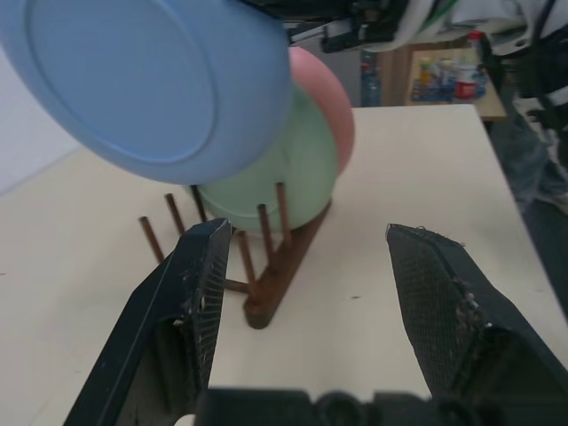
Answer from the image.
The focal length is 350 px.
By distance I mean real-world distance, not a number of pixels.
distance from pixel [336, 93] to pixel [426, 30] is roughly 10.4 centimeters
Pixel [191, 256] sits 7.4 centimeters from the camera.
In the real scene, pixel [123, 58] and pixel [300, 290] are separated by 23.8 centimeters, point to point.
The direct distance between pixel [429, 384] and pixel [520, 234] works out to 34.4 centimeters.
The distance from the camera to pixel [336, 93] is 30.4 centimeters.
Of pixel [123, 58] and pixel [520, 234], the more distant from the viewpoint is pixel [520, 234].
